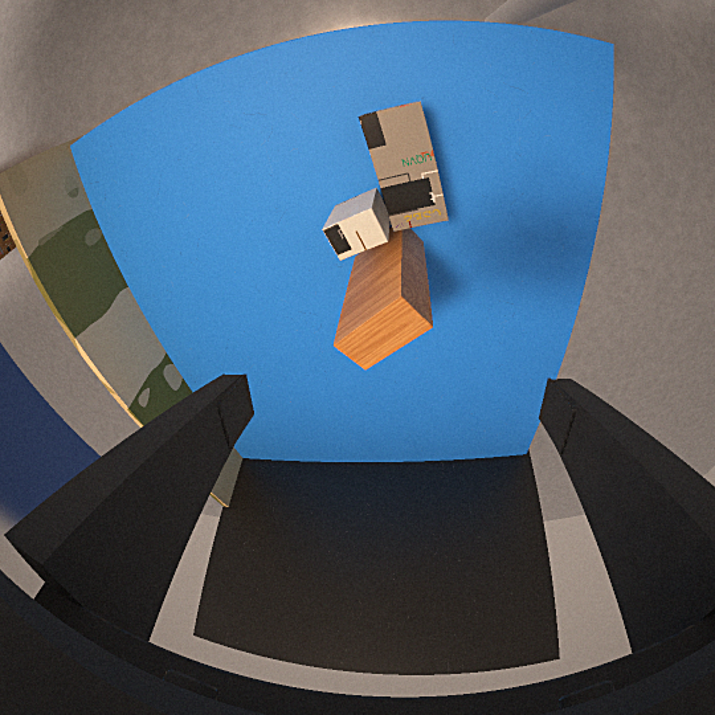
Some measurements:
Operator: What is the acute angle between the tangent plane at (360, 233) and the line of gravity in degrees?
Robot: 90 deg
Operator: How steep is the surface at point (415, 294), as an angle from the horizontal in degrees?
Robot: 90 deg
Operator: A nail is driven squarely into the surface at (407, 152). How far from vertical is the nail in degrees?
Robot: 0 deg
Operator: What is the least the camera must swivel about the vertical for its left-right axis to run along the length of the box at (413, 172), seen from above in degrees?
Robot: 71 deg
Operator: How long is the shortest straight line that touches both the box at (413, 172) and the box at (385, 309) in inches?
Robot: 0.2 in
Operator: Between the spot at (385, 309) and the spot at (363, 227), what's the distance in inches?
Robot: 4.8 in
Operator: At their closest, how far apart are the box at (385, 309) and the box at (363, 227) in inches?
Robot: 0.5 in
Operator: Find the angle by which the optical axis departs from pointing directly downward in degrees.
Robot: 44 deg
